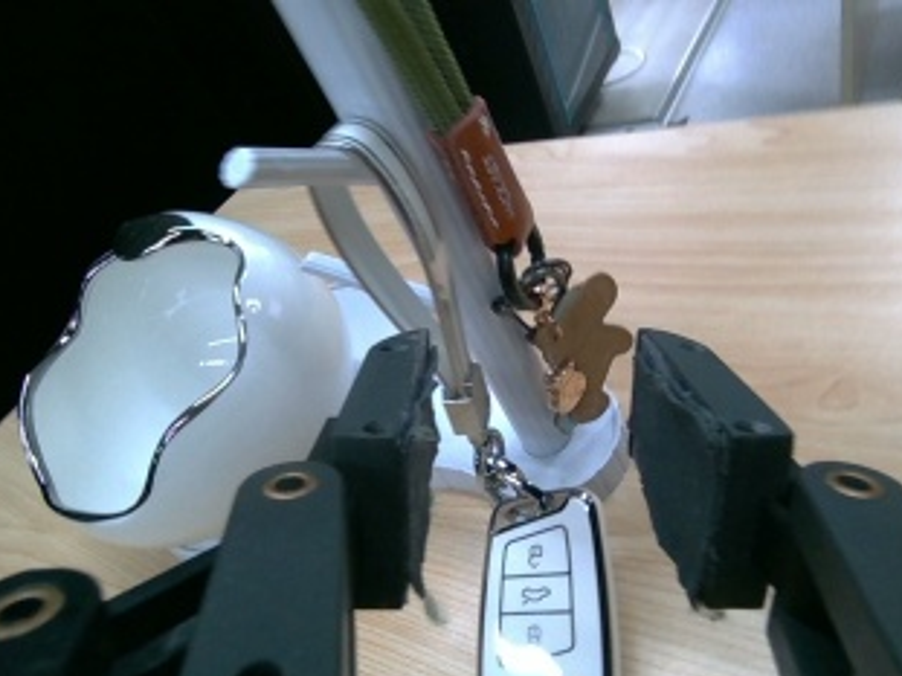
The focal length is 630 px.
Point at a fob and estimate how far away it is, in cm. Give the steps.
Location: (546, 607)
Opposite edges: (485, 593), (610, 593)
Size in pixels = 610 − 485 = 125 px
True size ≈ 3.7 cm
Depth = focal length × true size ÷ size in pixels = 630 × 3.7 ÷ 125 = 18.6 cm
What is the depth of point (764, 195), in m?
0.303
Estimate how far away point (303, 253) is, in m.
0.441
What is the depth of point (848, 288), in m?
0.247
